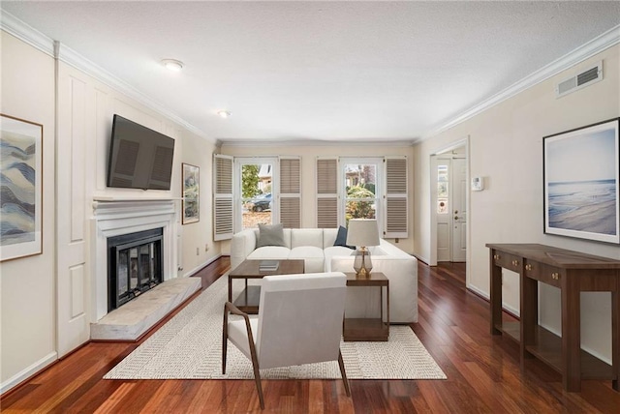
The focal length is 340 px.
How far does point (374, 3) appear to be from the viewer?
2.07m

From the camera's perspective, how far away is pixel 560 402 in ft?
6.85

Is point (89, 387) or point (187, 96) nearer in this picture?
point (89, 387)

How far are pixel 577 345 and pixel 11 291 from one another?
12.3 ft

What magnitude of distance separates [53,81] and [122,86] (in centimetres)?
90

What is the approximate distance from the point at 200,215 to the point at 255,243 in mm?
1171

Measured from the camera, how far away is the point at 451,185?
649 cm

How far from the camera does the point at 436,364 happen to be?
2576mm

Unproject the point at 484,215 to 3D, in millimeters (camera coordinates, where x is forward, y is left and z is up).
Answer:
(4207, -2186, -103)

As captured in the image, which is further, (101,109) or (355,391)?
(101,109)

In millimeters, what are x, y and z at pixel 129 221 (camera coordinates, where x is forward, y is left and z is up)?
(3609, 1938, -151)

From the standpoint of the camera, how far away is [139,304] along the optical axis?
3514 millimetres

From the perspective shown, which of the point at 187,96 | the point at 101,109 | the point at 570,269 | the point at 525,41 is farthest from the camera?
the point at 187,96

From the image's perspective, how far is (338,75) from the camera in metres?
3.28

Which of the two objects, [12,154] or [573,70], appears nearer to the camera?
[12,154]

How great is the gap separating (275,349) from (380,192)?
541cm

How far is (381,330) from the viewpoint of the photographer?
3.00m

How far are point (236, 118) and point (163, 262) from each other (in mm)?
2296

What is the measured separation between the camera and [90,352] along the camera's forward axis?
9.16 feet

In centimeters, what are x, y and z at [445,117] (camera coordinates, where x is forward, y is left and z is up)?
(498, -200, 133)

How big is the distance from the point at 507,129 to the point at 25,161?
4.41 metres

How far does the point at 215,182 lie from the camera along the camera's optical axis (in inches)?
264

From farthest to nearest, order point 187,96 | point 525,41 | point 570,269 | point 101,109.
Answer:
point 187,96, point 101,109, point 525,41, point 570,269
